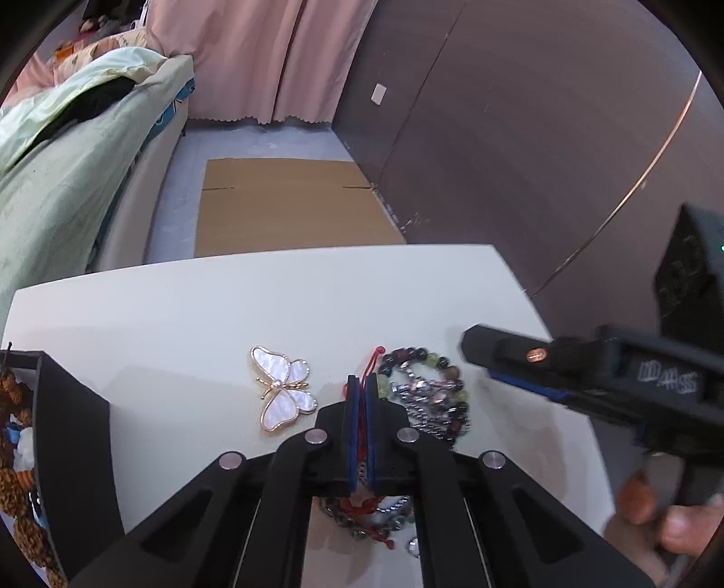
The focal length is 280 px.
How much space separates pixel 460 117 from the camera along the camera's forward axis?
2.076ft

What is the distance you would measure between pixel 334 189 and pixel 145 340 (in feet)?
3.41

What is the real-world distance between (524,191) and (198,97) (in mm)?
1453

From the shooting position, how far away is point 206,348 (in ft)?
0.42

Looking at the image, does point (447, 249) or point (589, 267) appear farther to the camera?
point (589, 267)

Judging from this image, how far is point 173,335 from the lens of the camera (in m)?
0.12

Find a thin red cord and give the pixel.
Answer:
[374,357]

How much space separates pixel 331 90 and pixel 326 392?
1.57 meters

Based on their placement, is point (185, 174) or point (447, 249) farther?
point (185, 174)

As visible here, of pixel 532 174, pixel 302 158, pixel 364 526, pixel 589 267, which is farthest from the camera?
pixel 302 158

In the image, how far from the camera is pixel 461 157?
2.214 feet

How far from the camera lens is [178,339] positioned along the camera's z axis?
0.405 ft

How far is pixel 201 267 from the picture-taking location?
0.15 metres

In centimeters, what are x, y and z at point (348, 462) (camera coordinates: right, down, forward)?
(-0.4, 4.3, 7.0)

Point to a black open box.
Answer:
[73,434]

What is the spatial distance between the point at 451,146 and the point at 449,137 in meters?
0.03

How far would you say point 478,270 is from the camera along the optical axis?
234 mm

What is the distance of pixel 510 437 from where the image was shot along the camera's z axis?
153 millimetres

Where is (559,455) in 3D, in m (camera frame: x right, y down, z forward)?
(0.153, 0.113, 0.153)
